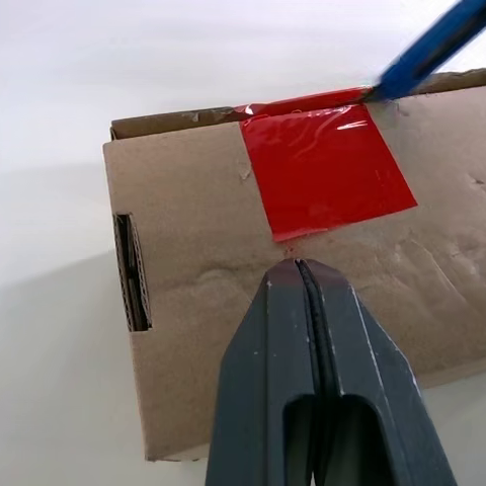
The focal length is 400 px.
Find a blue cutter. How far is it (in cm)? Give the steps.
Position in the image: (469, 17)
Endpoints: (430, 28), (451, 56)
Span in pixels = √((451 − 430)² + (56 − 28)²) = 35 px
Real span ≈ 1.1 cm
Depth = focal length × real span ÷ span in pixels = 400 × 1.1 ÷ 35 = 12.6 cm
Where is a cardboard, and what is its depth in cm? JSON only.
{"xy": [476, 277], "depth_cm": 10.9}
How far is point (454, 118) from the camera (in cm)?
13.9
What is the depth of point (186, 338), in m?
0.094
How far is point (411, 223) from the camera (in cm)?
11.7
